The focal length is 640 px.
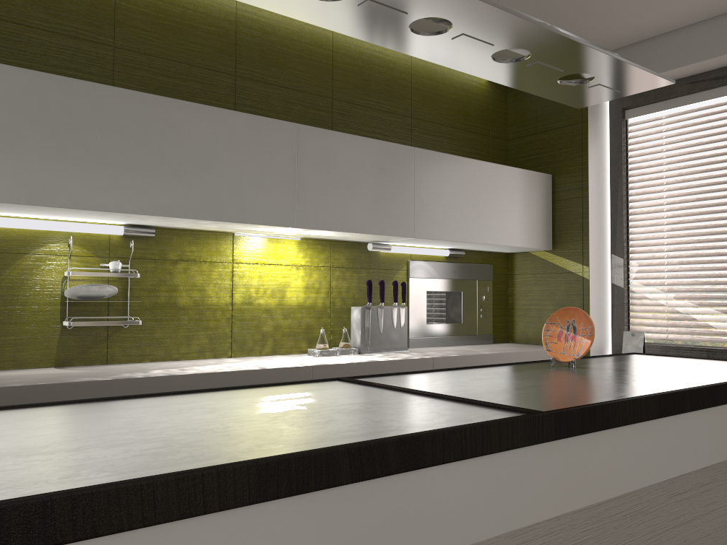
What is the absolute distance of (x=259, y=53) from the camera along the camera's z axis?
9.54ft

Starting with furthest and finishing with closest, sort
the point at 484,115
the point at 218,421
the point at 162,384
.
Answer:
the point at 484,115, the point at 162,384, the point at 218,421

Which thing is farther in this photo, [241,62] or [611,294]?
[611,294]

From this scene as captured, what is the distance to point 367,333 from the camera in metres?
3.04

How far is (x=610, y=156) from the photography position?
3.57 m

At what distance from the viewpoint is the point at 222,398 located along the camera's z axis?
4.45ft

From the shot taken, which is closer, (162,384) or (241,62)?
(162,384)

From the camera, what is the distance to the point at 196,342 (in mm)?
2681

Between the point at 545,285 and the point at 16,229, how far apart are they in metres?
2.70

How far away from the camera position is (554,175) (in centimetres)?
367

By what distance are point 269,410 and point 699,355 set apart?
267 centimetres

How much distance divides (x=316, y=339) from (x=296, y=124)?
1.02m

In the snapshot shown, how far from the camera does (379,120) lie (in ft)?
10.9

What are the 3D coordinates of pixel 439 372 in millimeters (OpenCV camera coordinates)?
(220, 293, 1867)

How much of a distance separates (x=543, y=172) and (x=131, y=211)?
2425 mm

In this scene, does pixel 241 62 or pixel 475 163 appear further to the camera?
pixel 475 163

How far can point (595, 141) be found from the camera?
3.55 m

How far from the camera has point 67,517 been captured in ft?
2.23

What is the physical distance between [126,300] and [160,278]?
0.52 feet

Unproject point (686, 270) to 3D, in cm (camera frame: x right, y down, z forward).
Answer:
(164, -1, 325)

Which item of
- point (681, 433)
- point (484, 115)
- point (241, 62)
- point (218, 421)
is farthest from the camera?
point (484, 115)

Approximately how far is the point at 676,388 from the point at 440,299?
2014 mm

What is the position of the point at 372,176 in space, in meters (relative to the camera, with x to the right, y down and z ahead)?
(0.04, -0.43, 2.86)
